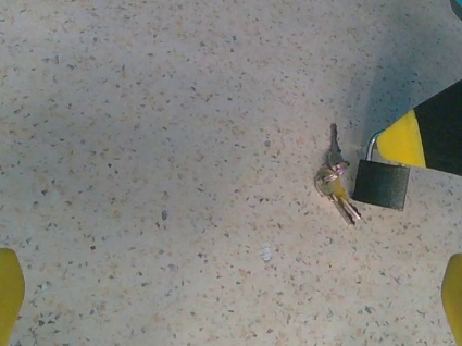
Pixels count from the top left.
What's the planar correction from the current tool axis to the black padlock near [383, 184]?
right by 10.0 centimetres / down by 9.1 centimetres
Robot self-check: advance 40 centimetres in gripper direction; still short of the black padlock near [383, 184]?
no
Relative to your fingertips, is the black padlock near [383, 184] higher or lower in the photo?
higher
